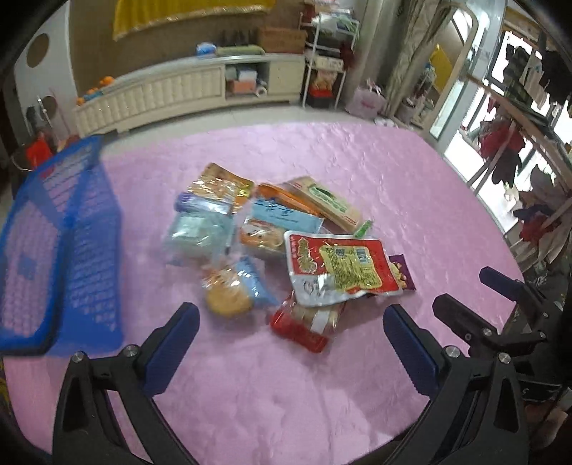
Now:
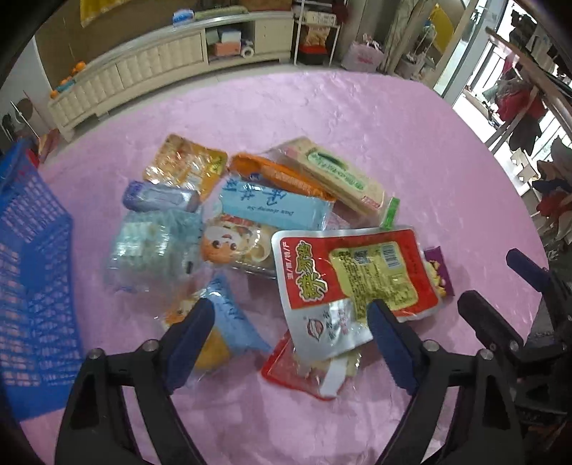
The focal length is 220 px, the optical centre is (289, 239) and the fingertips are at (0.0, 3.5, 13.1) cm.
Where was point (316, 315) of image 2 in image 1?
[309, 280]
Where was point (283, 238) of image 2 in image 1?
[291, 234]
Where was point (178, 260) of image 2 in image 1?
[221, 244]
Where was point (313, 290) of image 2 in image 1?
[308, 266]
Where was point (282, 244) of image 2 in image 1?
[290, 237]
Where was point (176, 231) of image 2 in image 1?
[220, 226]
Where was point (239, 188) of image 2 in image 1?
[264, 204]
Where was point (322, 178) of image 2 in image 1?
[317, 203]
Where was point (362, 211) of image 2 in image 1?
[343, 226]
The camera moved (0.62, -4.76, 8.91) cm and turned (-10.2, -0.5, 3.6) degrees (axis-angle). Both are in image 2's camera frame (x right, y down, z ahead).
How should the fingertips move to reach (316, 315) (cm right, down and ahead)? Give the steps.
Same point in image 1: (309, 280)
Lens distortion: small
With the camera's turn undone = (309, 280) rotated by (10.2, 0.5, -3.6) degrees = (312, 239)
Parallax in y = 239 - 315 = -76 px
Pixels from centre = 239 - 239 = 0 px
Depth = (focal length * move down - pixels from centre * move ahead) / parallax = (220 * (-4.76) - 0 * 8.91) / (-76) = (-1047.2 - 0) / (-76) = -1047.2 / (-76) = 13.8 cm
Right of the camera: about 1.8 cm
Down from the camera: about 5.0 cm
Offset = (right, down, depth) - fingertips = (1.8, 5.0, 13.8) - (0.0, 3.5, 13.1) = (1.8, 1.5, 0.7) cm
Between the fingers? maybe
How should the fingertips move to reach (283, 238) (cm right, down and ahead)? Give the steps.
Same point in image 1: (291, 234)
Lens distortion: small
With the camera's turn undone = (291, 234) rotated by (10.2, 0.5, -3.6) degrees = (291, 194)
Parallax in y = 194 - 238 = -44 px
Pixels from centre = 194 - 239 = -45 px
Depth = (focal length * move down - pixels from centre * move ahead) / parallax = (220 * (-4.76) - (-45) * 8.91) / (-44) = (-1047.2 - (-400.95)) / (-44) = -646.25 / (-44) = 14.7 cm
Right of the camera = (x - centre x) * depth / focal length = (283 - 289) * 14.7 / 220 = -0.4 cm
Down from the camera = (y - centre y) * depth / focal length = (238 - 239) * 14.7 / 220 = -0.1 cm
Offset = (right, down, depth) - fingertips = (-0.4, -0.1, 14.7) - (0.0, 3.5, 13.1) = (-0.4, -3.6, 1.6) cm
Between the fingers? no
